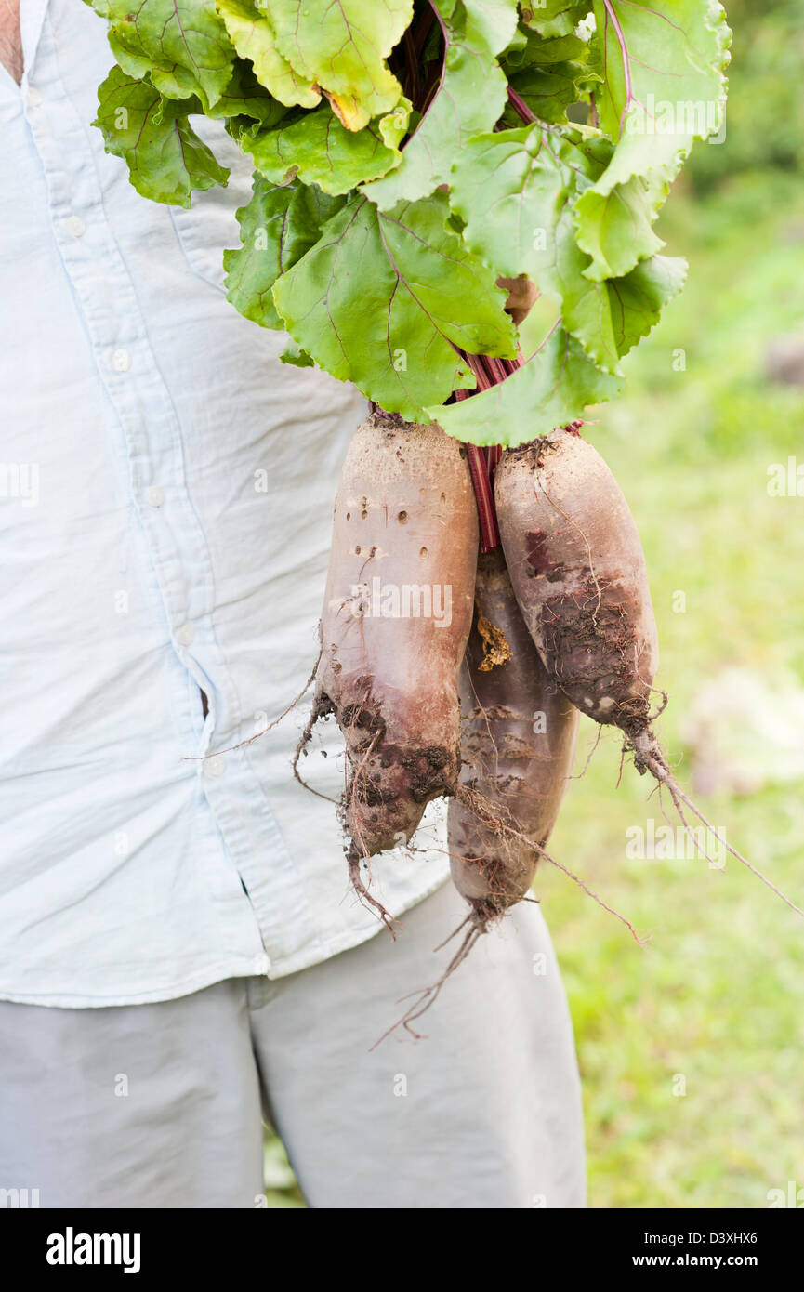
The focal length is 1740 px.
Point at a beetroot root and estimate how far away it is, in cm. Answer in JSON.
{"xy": [399, 626], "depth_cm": 88.1}
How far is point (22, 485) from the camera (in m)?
0.918
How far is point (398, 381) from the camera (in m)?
0.850
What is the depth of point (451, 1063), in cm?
100.6
